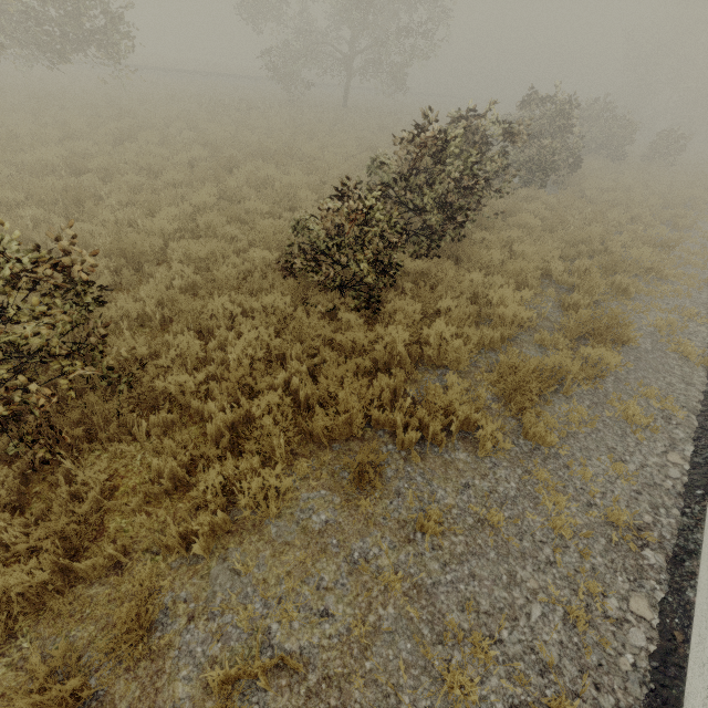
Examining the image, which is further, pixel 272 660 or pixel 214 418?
pixel 214 418

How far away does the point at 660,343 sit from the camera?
6953 millimetres

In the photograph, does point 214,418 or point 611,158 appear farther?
point 611,158

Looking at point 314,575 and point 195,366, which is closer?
point 314,575

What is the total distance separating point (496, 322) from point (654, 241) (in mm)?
8698

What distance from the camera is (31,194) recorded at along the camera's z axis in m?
8.25

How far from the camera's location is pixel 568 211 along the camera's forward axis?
13078 millimetres

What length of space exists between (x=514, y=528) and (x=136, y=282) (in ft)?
22.9

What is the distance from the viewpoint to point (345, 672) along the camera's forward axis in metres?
2.70

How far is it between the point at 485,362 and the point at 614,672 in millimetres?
3844

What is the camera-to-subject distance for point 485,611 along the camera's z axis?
10.2 feet

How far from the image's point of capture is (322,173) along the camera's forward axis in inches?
486

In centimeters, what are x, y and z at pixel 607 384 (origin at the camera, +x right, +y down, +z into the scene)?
(414, 50, 577)

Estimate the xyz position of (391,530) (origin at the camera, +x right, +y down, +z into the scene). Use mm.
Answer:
(372, 1772, 3555)

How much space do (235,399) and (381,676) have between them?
3169 mm

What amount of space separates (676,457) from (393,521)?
13.3 feet

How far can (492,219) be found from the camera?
34.5ft

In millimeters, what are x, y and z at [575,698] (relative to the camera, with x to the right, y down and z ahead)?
(1714, 2664, 2736)

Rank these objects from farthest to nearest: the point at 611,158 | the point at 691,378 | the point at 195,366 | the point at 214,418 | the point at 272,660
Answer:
the point at 611,158 → the point at 691,378 → the point at 195,366 → the point at 214,418 → the point at 272,660

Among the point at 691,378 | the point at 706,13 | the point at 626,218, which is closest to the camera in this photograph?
the point at 691,378

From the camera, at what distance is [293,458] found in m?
4.16

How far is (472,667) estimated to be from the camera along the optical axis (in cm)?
281
